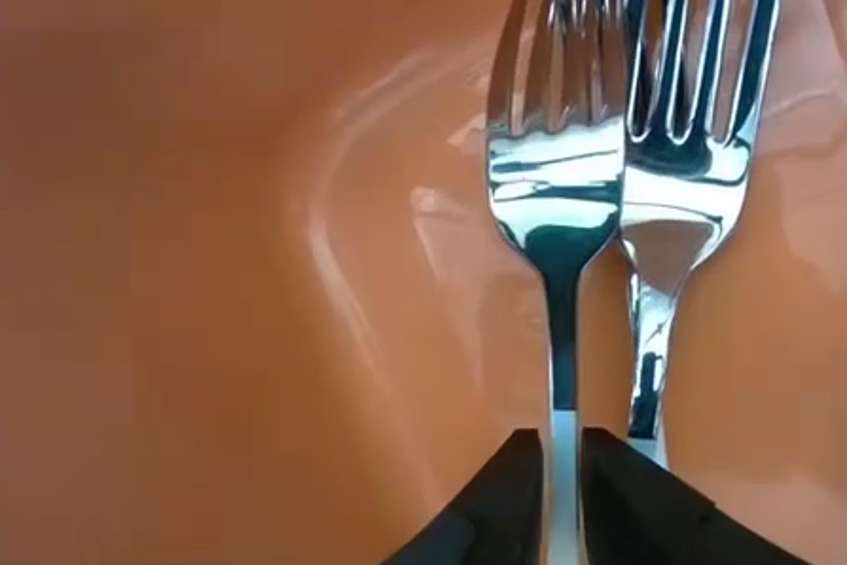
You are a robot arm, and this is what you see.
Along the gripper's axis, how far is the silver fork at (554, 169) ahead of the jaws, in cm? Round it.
2 centimeters

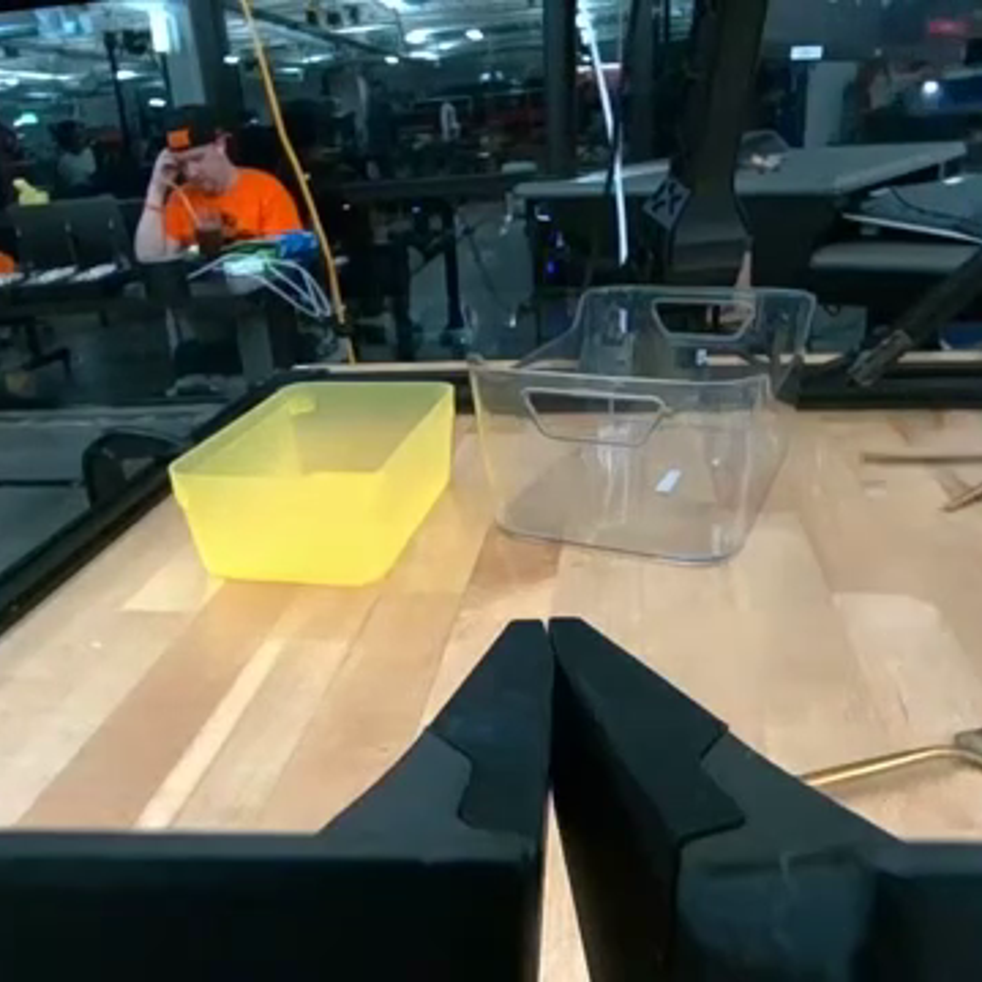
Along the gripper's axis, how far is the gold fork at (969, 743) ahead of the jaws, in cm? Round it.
19 centimeters

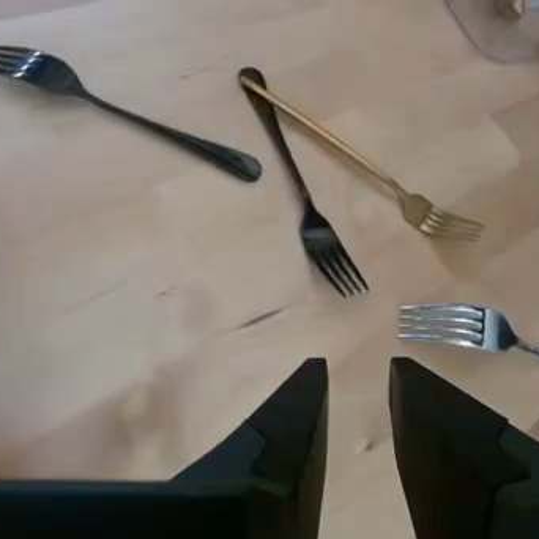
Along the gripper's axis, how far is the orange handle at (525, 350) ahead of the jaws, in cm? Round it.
18 centimeters

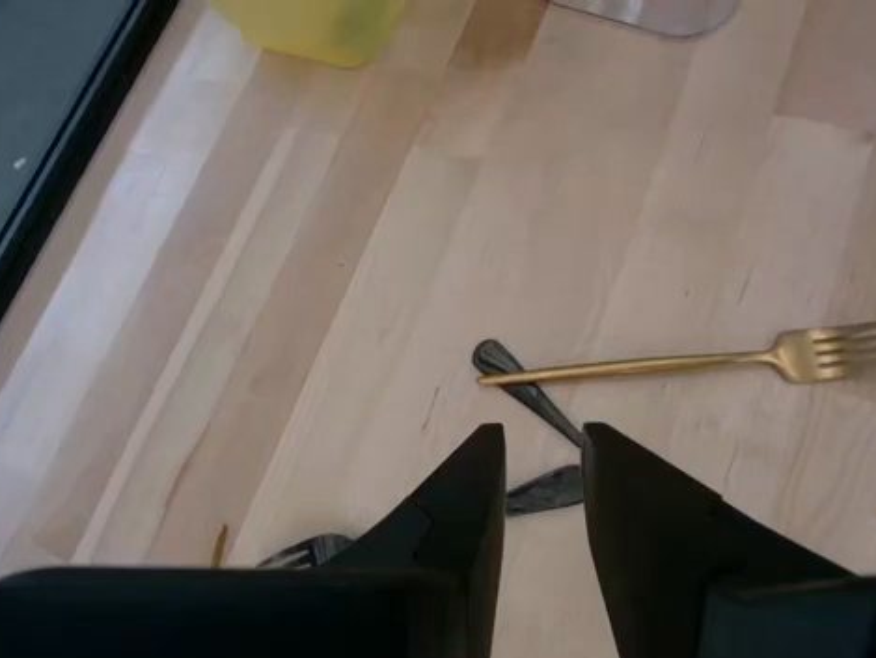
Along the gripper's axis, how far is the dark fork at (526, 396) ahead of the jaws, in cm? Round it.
17 centimeters

